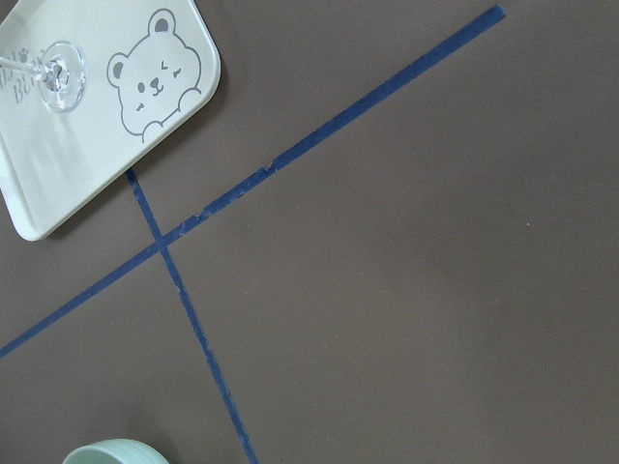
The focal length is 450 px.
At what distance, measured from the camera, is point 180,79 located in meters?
0.38

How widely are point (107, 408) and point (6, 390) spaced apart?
7.04 inches

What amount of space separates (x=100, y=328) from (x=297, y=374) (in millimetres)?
227

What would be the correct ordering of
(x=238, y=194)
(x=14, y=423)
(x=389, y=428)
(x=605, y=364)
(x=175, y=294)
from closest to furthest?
(x=605, y=364) < (x=389, y=428) < (x=238, y=194) < (x=175, y=294) < (x=14, y=423)

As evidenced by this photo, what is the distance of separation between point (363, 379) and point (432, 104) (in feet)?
0.66

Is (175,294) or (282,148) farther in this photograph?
(175,294)

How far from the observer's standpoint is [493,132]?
282 mm

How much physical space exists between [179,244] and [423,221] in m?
0.22

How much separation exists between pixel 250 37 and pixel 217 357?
0.882 ft

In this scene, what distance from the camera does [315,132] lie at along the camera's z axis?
33.5cm

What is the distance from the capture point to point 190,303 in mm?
400

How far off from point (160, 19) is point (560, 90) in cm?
32.3

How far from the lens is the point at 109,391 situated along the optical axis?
1.491 ft

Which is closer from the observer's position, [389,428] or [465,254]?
[465,254]

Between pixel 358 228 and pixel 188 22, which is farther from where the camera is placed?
pixel 188 22

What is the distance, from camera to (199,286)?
0.39 metres

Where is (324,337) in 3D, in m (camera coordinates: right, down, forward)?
(0.011, 0.082, 0.343)

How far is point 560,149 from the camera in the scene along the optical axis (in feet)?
0.87

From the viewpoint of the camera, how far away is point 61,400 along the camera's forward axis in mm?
491

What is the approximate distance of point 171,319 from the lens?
411 mm

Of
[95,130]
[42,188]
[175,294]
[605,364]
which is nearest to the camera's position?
[605,364]

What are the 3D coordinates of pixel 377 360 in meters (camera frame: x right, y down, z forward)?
(0.049, 0.094, 0.326)

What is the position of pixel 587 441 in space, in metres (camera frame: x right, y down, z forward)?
(0.168, 0.128, 0.270)
